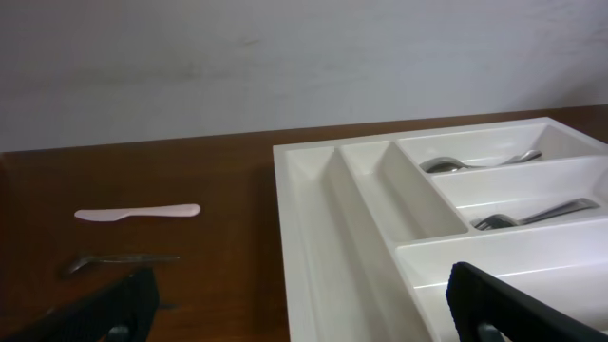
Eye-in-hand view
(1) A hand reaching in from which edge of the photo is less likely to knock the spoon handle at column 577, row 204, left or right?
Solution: left
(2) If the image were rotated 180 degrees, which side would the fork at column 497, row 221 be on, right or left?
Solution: left
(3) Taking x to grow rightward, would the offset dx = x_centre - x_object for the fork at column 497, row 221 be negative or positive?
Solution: negative
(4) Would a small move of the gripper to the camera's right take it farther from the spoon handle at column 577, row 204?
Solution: no
